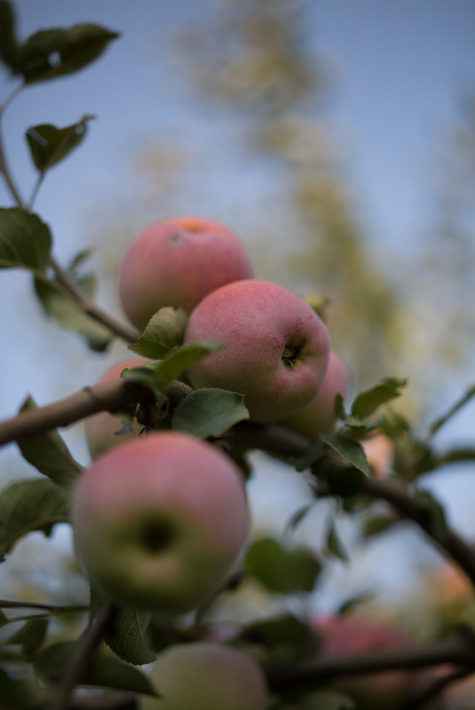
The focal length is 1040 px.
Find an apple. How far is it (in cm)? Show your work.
Position in the image: (160, 521)
Endpoints: (112, 599), (206, 443)
Span in pixels = √((206 - 112)² + (599 - 443)²) = 182 px
Physical span ≈ 7.0 cm
Distance = focal length × physical span / span in pixels = 1040 × 7.0 / 182 = 40.0 cm
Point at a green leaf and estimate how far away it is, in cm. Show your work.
Position in the image: (93, 669)
Endpoints: (37, 655), (153, 688)
Span in pixels = √((153 - 37)² + (688 - 655)²) = 121 px
Physical span ≈ 5.8 cm
Distance = focal length × physical span / span in pixels = 1040 × 5.8 / 121 = 49.9 cm
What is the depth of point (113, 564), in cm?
39.9
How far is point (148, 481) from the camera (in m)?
0.394
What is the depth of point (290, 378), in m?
0.530
